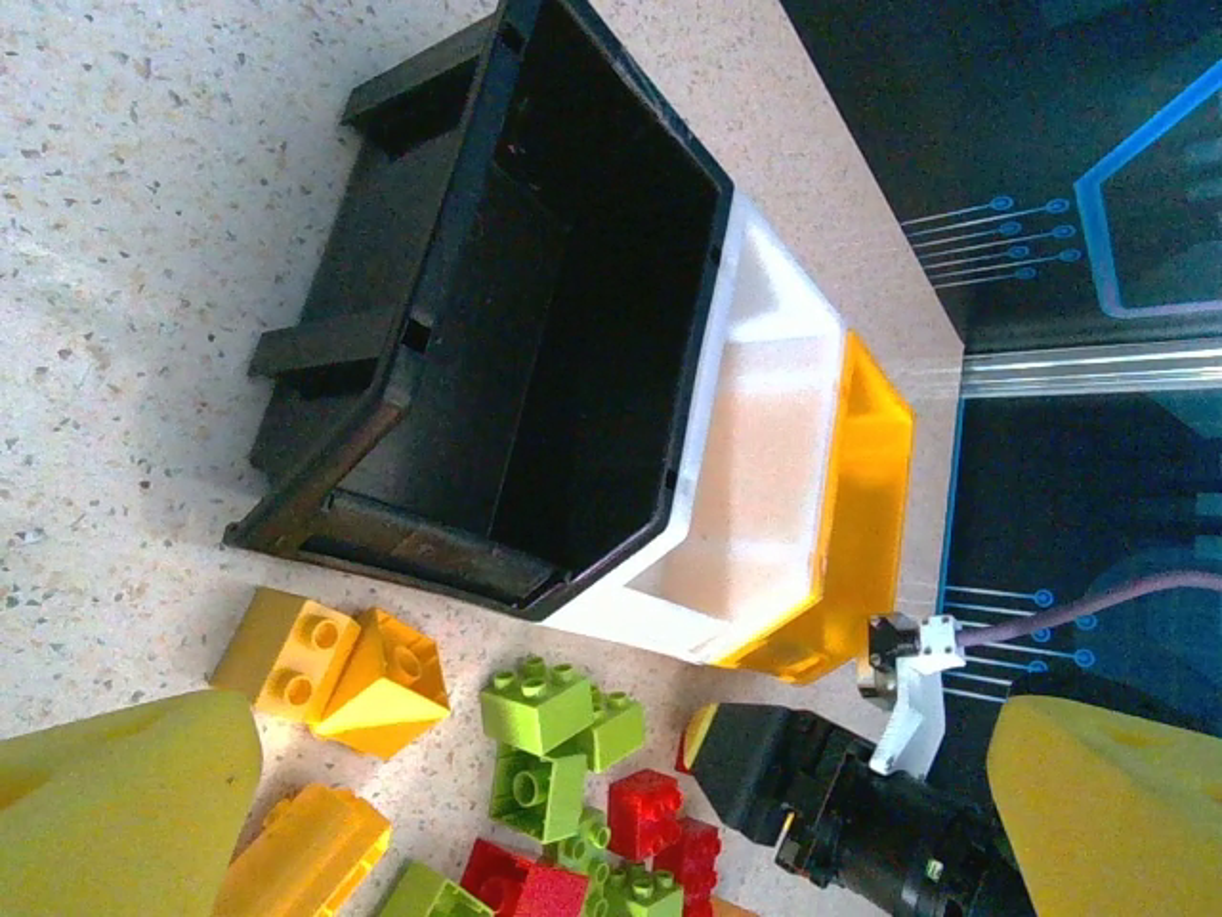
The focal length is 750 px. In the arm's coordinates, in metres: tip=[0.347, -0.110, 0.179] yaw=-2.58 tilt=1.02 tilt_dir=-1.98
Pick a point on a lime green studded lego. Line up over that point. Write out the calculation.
Lime green studded lego: pixel (537, 705)
Spot straight below the gripper: (117, 597)
Error right in the image ≈ 0.128 m
Error up in the image ≈ -0.051 m
Image right, in the arm's axes = (cos(yaw), sin(yaw)) = (cos(-2.58), sin(-2.58)) = (-0.846, -0.533)
Image up, in the arm's axes = (-sin(yaw), cos(yaw)) = (0.533, -0.846)
Move = error right * image right + error up * image up = 0.128 * (-0.846, -0.533) + (-0.051) * (0.533, -0.846) = (-0.135, -0.025) m
Goal = tip + move = (0.347, -0.110) + (-0.135, -0.025) = (0.212, -0.135) m
Length of the move = sqrt((-0.135)^2 + (-0.025)^2) = 0.137 m
Lined up already (within 0.02 m)? 0.137 >= 0.02, so no
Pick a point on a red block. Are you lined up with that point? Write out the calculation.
Red block: pixel (642, 801)
Spot straight below the gripper: (117, 597)
Error right in the image ≈ 0.212 m
Error up in the image ≈ -0.118 m
Image right, in the arm's axes = (cos(yaw), sin(yaw)) = (cos(-2.58), sin(-2.58)) = (-0.846, -0.533)
Image up, in the arm's axes = (-sin(yaw), cos(yaw)) = (0.533, -0.846)
Move = error right * image right + error up * image up = 0.212 * (-0.846, -0.533) + (-0.118) * (0.533, -0.846) = (-0.242, -0.013) m
Goal = tip + move = (0.347, -0.110) + (-0.242, -0.013) = (0.105, -0.123) m
Length of the move = sqrt((-0.242)^2 + (-0.013)^2) = 0.242 m
Lined up (within 0.02 m)? 0.242 >= 0.02, so no
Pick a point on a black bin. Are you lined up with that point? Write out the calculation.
Black bin: pixel (485, 367)
Spot straight below the gripper: (117, 597)
Error right in the image ≈ 0.124 m
Error up in the image ≈ 0.077 m
Image right, in the arm's axes = (cos(yaw), sin(yaw)) = (cos(-2.58), sin(-2.58)) = (-0.846, -0.533)
Image up, in the arm's axes = (-sin(yaw), cos(yaw)) = (0.533, -0.846)
Move = error right * image right + error up * image up = 0.124 * (-0.846, -0.533) + 0.077 * (0.533, -0.846) = (-0.064, -0.131) m
Goal = tip + move = (0.347, -0.110) + (-0.064, -0.131) = (0.283, -0.241) m
Length of the move = sqrt((-0.064)^2 + (-0.131)^2) = 0.146 m
Lined up (within 0.02 m)? 0.146 >= 0.02, so no
